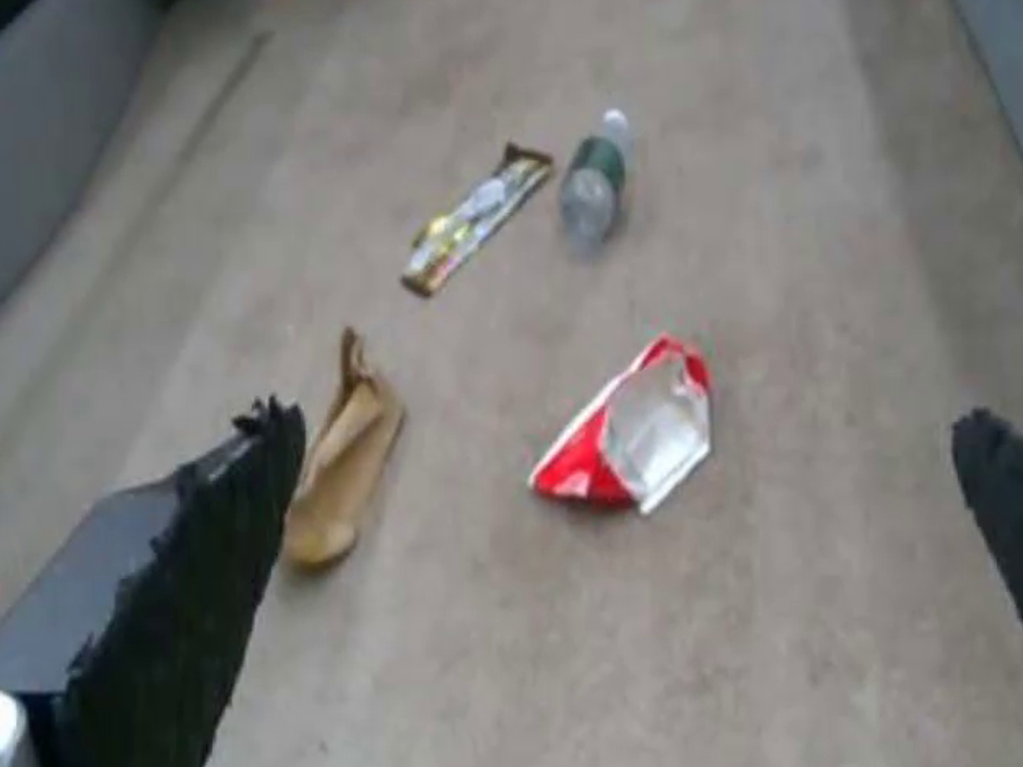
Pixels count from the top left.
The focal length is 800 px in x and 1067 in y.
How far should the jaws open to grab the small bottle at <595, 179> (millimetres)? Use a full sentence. The true width of the small bottle at <595, 179> is 62 mm.
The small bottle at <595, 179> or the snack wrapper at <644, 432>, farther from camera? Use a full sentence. Out of the small bottle at <595, 179> and the snack wrapper at <644, 432>, the one further from the camera is the small bottle.
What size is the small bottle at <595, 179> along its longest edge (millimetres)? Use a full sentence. Based on the photo, the length of the small bottle at <595, 179> is estimated at 143 mm.
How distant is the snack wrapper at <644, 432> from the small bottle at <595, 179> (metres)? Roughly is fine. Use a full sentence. As the crow flies, the small bottle at <595, 179> to the snack wrapper at <644, 432> is 0.26 m.
